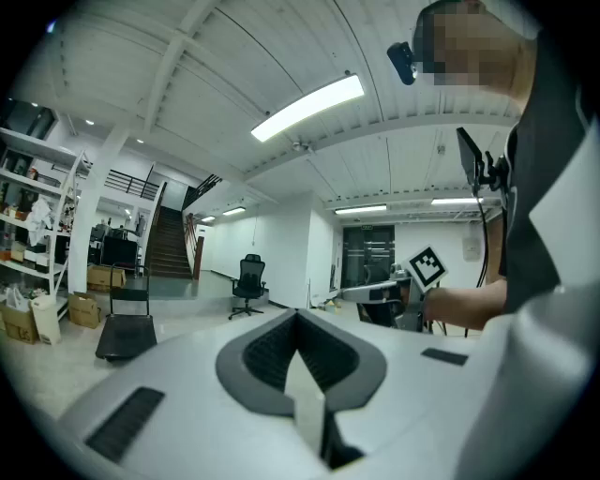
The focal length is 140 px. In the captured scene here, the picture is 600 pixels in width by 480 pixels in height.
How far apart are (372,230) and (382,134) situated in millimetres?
3927

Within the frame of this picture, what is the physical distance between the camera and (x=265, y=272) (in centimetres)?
363.6

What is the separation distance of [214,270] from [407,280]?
6483 millimetres

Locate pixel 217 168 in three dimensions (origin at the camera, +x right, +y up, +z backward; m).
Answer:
(-1.570, 1.369, -2.311)

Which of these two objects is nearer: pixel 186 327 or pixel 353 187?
pixel 186 327

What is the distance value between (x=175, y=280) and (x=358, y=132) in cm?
478.0

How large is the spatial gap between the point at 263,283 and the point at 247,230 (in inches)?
95.65

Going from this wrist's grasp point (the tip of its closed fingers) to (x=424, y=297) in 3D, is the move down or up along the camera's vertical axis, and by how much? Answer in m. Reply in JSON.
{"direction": "down", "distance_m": 0.043}

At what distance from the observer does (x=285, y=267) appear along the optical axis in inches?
130.16

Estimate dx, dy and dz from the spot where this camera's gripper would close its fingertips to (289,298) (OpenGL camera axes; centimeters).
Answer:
(-25.5, -130.2, -297.3)

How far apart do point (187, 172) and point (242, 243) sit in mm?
5689

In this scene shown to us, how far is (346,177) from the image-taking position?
2646 mm

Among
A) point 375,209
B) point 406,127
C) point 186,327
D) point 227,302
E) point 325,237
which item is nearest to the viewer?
point 406,127

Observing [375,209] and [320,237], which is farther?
[320,237]

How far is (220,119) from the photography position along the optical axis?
142.6 cm

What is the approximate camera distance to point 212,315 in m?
2.120

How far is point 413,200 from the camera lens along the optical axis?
2.662 meters

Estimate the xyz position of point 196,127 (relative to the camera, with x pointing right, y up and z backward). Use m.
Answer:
(-1.549, 1.675, -1.490)

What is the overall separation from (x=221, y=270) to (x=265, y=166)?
4.353m

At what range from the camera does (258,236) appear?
13.404 feet

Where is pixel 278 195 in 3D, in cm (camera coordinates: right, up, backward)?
(-57.1, 119.8, -369.7)

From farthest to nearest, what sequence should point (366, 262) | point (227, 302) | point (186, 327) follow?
point (366, 262) → point (227, 302) → point (186, 327)

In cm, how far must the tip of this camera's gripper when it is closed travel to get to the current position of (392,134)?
211.4

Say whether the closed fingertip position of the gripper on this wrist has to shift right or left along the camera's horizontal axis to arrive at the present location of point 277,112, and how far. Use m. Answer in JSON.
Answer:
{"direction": "left", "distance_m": 0.229}

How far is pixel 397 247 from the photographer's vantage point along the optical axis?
4.196m

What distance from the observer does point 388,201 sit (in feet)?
9.772
